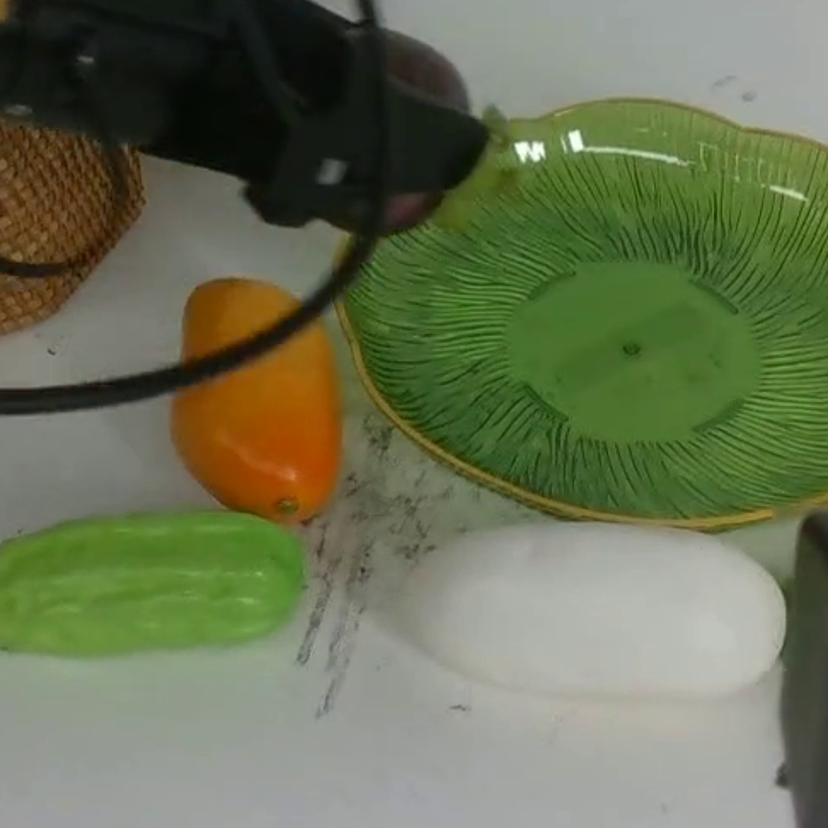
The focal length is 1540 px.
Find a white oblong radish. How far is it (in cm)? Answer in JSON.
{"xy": [573, 610], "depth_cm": 51.1}
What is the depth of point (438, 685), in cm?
54.2
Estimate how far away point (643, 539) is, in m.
0.521
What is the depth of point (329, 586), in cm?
57.7
